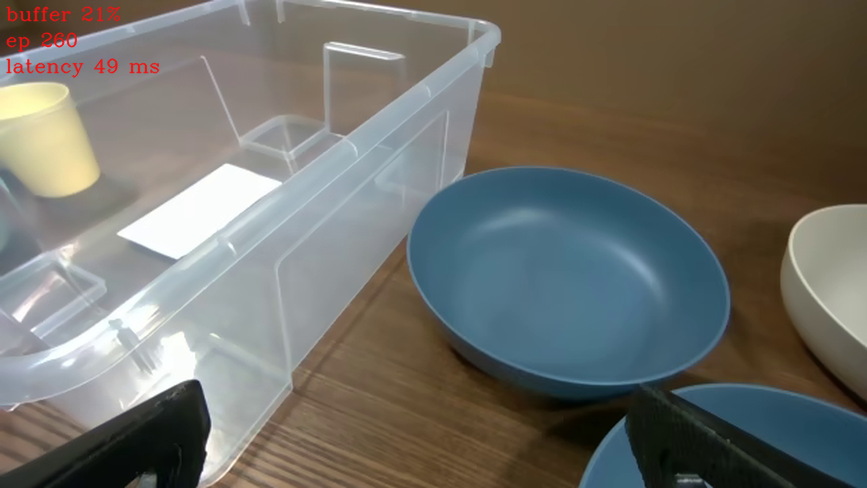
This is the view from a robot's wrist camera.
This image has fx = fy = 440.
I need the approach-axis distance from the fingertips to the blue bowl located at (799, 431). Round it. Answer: About 8 cm.
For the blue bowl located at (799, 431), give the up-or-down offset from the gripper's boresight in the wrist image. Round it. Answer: Jog 10 cm down.
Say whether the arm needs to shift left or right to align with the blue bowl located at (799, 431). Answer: Right, no doubt.
